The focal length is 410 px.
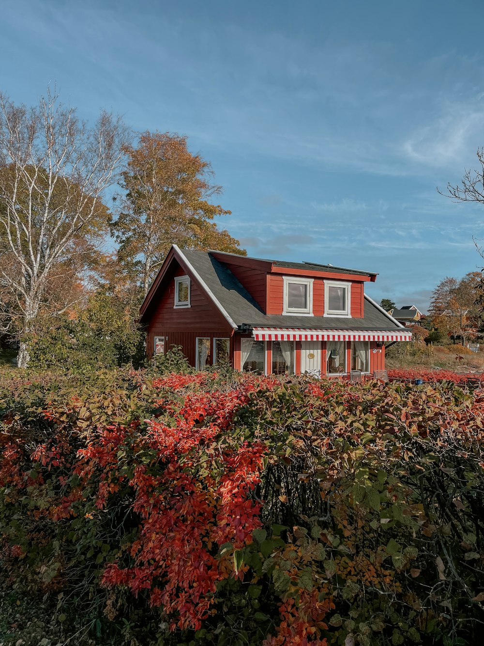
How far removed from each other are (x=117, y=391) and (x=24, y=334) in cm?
1241

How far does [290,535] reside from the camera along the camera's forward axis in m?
2.41

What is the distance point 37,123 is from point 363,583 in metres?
27.8

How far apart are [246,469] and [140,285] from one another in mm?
30743

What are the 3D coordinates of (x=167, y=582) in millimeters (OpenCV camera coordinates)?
(-573, 1987, 3145)

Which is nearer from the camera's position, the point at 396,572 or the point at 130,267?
the point at 396,572

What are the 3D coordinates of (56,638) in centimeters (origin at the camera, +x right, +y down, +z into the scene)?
(-160, 273, 355)

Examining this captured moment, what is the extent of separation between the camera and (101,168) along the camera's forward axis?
25672mm

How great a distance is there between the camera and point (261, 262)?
18.5 metres

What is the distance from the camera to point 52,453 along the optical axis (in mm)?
4004

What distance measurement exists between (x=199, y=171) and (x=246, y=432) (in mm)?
33081

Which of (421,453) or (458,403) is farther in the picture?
(458,403)

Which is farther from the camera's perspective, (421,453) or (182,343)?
(182,343)

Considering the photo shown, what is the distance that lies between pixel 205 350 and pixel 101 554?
15363 millimetres

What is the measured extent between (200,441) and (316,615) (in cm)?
133

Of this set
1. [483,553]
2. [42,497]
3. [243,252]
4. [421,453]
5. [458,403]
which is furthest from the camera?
[243,252]

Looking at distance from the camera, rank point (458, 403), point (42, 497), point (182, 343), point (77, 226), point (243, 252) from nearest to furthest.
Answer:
point (458, 403)
point (42, 497)
point (182, 343)
point (77, 226)
point (243, 252)

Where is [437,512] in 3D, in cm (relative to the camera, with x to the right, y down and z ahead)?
(115, 111, 241)

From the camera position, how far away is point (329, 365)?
20.5 m

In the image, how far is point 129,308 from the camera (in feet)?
96.9

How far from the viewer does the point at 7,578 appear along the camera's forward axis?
442 centimetres

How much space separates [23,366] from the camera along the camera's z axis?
22.6 meters

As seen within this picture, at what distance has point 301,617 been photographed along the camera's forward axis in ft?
7.22
